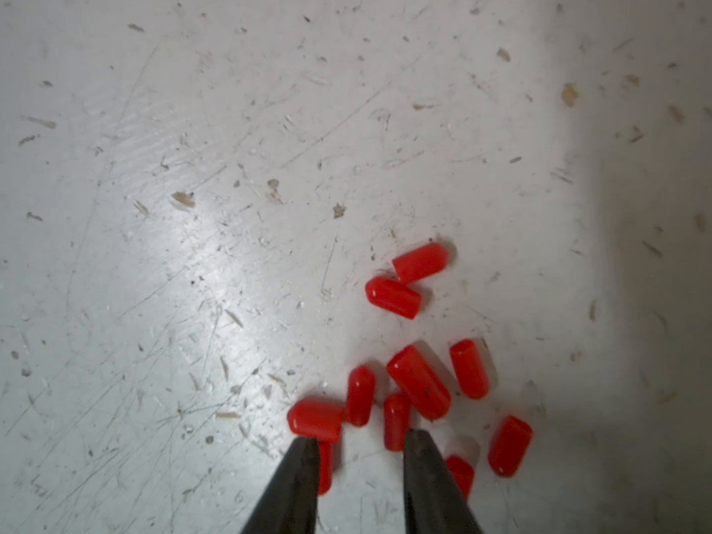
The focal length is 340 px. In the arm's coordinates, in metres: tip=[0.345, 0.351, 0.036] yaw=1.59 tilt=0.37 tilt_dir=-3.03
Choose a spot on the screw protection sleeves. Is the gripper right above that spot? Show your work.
Screw protection sleeves: at (419, 380)
Going straight down, the gripper lands at: (355, 414)
Offset right in the image ≈ 0.021 m
Offset up in the image ≈ 0.015 m
Image right, in the arm's axes = (cos(yaw), sin(yaw)) = (cos(1.59), sin(1.59)) = (-0.019, 1.000)
Image up, in the arm's axes = (-sin(yaw), cos(yaw)) = (-1.000, -0.019)
Move = offset right × image right + offset up × image up = 0.021 × (-0.019, 1.000) + 0.015 × (-1.000, -0.019) = (-0.015, 0.021) m
Target = tip + move = (0.345, 0.351) + (-0.015, 0.021) = (0.330, 0.372) m
Distance to move = √((-0.015)² + 0.021²) = 0.026 m
Lined up (within 0.02 m)? 0.026 ≥ 0.02, so no
